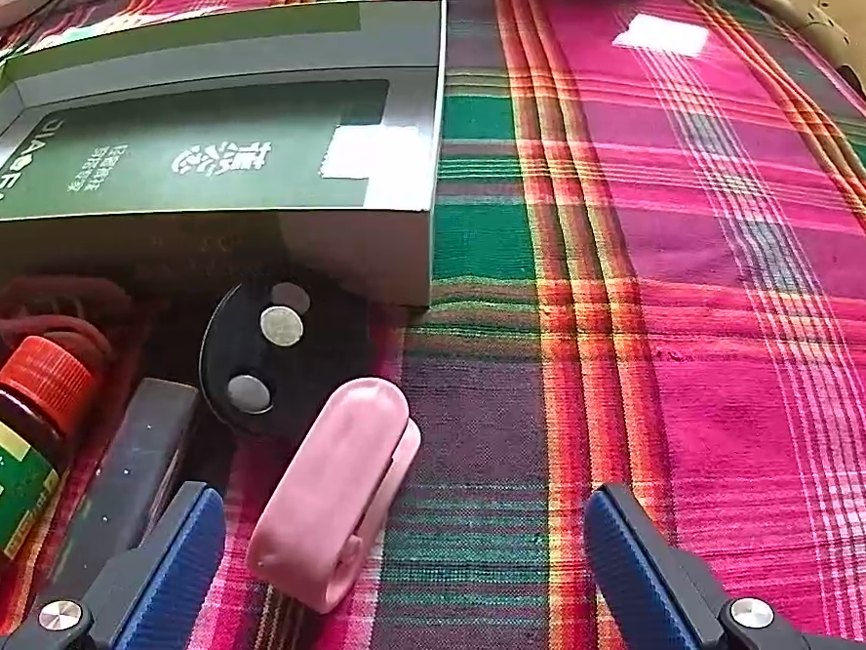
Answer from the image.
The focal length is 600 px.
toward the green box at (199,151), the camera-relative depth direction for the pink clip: farther
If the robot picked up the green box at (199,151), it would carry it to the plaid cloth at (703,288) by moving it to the right in the frame.
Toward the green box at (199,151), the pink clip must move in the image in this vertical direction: up.
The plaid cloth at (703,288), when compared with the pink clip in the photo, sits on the right.
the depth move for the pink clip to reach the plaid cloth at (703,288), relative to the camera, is farther
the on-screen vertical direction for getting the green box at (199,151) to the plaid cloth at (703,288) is down
